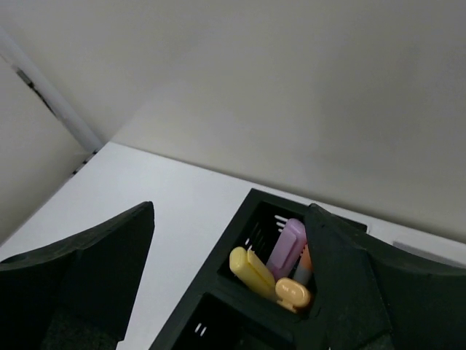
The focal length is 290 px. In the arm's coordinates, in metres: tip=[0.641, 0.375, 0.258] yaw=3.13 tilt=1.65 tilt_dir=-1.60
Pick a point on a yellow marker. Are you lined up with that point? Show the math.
Yellow marker: at (248, 267)
Where the gripper would land if lowered straight down: (263, 290)
Offset right in the picture ≈ -0.008 m
Offset up in the picture ≈ 0.012 m
Picture right, in the arm's axes = (cos(yaw), sin(yaw)) = (cos(3.13), sin(3.13)) = (-1.000, 0.012)
Picture up, in the arm's axes = (-sin(yaw), cos(yaw)) = (-0.012, -1.000)
Move = offset right * picture right + offset up * picture up = -0.008 * (-1.000, 0.012) + 0.012 * (-0.012, -1.000) = (0.008, -0.012) m
New position = tip + move = (0.641, 0.375) + (0.008, -0.012) = (0.649, 0.363) m
Length of the move = sqrt(0.008^2 + (-0.012)^2) = 0.014 m
Lined up (within 0.02 m)? 0.014 < 0.02, so yes
